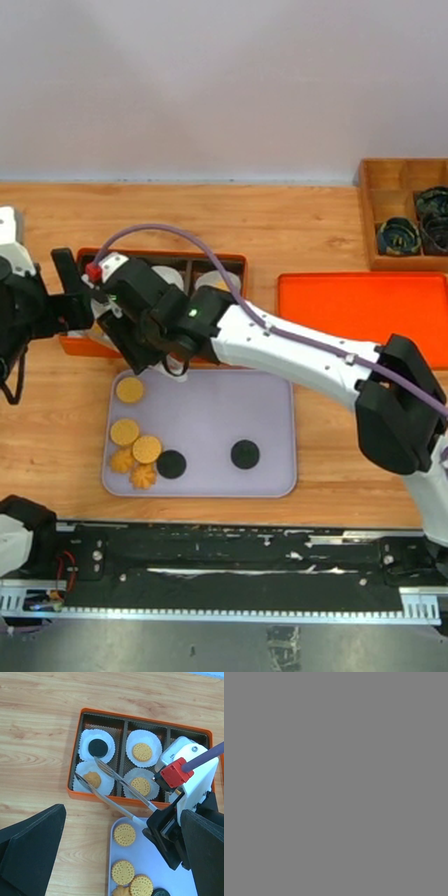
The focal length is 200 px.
Quick one: depth of the orange box at 124,744, in inches? No need to be exact. Tell me briefly. About 18 inches.
How much farther than point 202,758 is point 120,828 from the camera, in inches? No need to be exact. Tell me briefly. Roughly 11 inches.
What depth would a depth sensor at the camera report for point 35,739, in inches? No need to be exact. Tell me briefly. Roughly 19 inches.
Length of the straight line joining the orange box at 124,744 and point 175,769, in inches? No need to be exact. Tell me briefly. About 12 inches apart.
Estimate how far from the lens point 208,867 is. (in inches) No need to be exact. Tell me briefly. Somewhere near 4 inches.
What's the distance between point 138,883 and point 120,828, in inches? No need to be exact. Answer in a sentence. They're about 5 inches apart.
is point 138,883 behind point 183,796 depth-wise yes
How far is point 35,739 from point 208,867, in inches? No need to be exact. Tell me briefly. Straight line: 18 inches.
